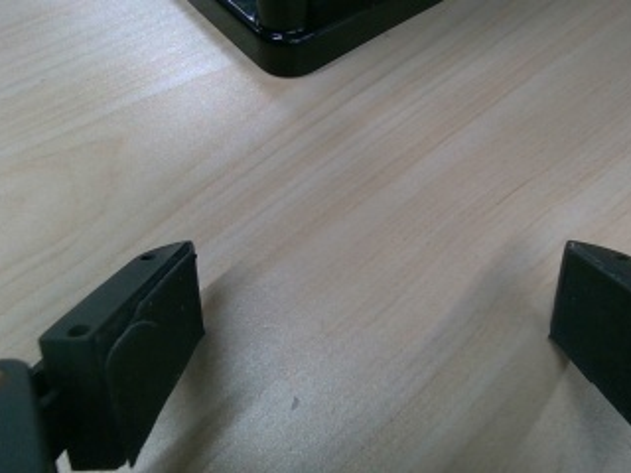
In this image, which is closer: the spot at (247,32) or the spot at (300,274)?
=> the spot at (300,274)
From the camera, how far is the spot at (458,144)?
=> 12.6 centimetres
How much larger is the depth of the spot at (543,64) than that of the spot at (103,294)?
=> 7.1 centimetres
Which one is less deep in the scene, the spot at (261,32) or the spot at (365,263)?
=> the spot at (365,263)
